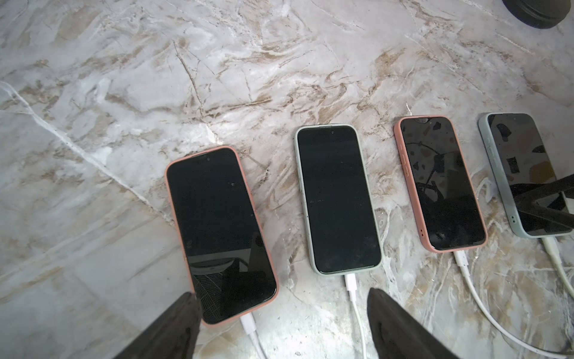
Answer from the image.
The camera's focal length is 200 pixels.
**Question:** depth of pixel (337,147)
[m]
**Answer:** Approximately 0.221 m.

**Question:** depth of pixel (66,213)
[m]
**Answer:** Approximately 0.183 m.

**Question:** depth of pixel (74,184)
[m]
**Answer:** Approximately 0.189 m.

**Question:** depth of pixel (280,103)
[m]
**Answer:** Approximately 0.236 m.

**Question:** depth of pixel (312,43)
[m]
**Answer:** Approximately 0.263 m.

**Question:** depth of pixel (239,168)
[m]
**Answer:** Approximately 0.203 m.

